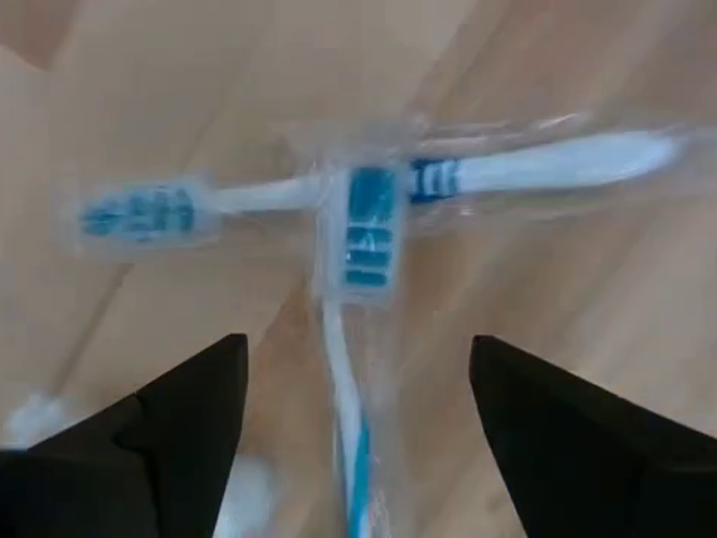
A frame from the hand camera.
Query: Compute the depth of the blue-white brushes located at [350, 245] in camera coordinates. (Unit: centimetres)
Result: approximately 12.0 centimetres
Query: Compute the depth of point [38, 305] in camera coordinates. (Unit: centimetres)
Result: approximately 13.3 centimetres
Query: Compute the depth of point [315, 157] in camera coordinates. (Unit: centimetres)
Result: approximately 13.4 centimetres
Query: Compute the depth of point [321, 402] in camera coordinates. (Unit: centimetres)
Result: approximately 14.8 centimetres
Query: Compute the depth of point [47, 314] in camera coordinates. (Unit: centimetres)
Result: approximately 13.4 centimetres
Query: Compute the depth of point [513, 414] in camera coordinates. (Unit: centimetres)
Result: approximately 8.9 centimetres
